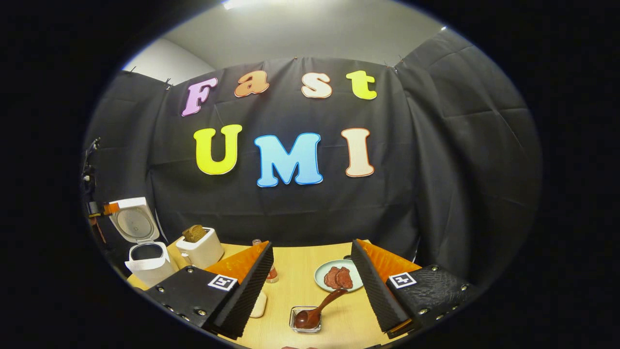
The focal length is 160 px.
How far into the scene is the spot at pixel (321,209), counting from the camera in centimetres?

82.8 centimeters.

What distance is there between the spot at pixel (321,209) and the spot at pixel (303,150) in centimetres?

37.2 centimeters.

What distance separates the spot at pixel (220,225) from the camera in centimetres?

79.1 centimeters.

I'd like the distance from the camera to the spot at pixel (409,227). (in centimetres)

79.5 centimeters.

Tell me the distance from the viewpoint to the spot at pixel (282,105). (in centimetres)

80.4 centimeters.

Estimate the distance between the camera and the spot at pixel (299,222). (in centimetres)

82.6 centimeters.

